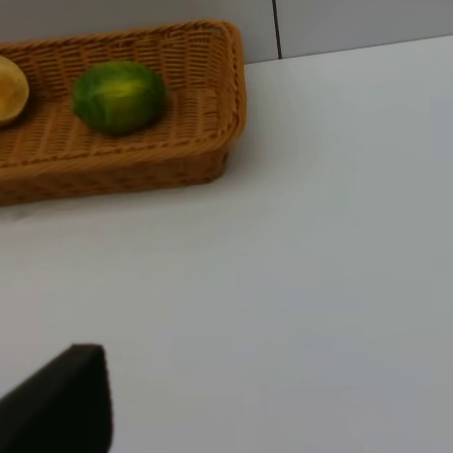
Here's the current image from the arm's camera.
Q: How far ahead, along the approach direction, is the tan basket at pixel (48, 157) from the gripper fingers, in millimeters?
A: Still 381 mm.
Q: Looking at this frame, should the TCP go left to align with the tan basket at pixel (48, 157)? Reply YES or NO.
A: YES.
